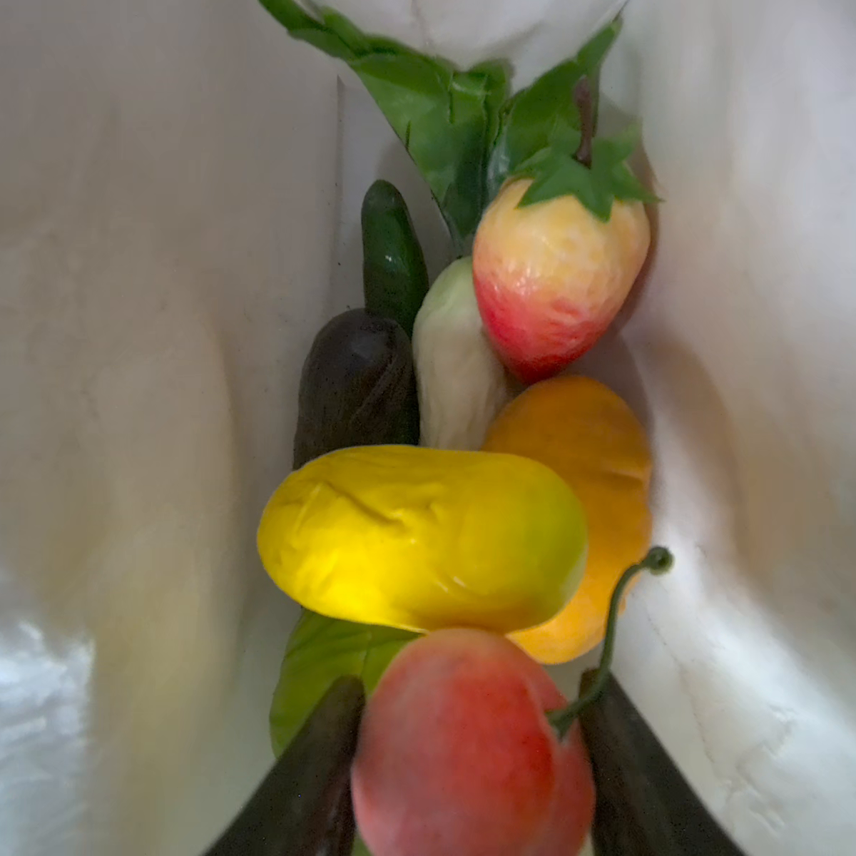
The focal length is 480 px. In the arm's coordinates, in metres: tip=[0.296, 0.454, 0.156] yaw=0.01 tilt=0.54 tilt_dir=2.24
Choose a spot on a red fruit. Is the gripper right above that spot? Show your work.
Red fruit: at (451, 747)
Spot straight below the gripper: (469, 697)
Offset right in the picture ≈ 0.005 m, ignoring height (the point only appears left of the landing spot because of the viewpoint)
Offset up in the picture ≈ 0.006 m, ignoring height (the point only appears below the landing spot because of the viewpoint)
Picture right, in the arm's axes = (cos(yaw), sin(yaw)) = (cos(0.01), sin(0.01)) = (1.000, 0.010)
Picture up, in the arm's axes = (-sin(yaw), cos(yaw)) = (-0.010, 1.000)
Move = offset right · picture right + offset up · picture up = 0.005 · (1.000, 0.010) + 0.006 · (-0.010, 1.000) = (0.005, 0.006) m
Target = tip + move = (0.296, 0.454) + (0.005, 0.006) = (0.301, 0.460) m
Length of the move = √(0.005² + 0.006²) = 0.008 m
Lined up (within 0.02 m)? 0.008 < 0.02, so yes
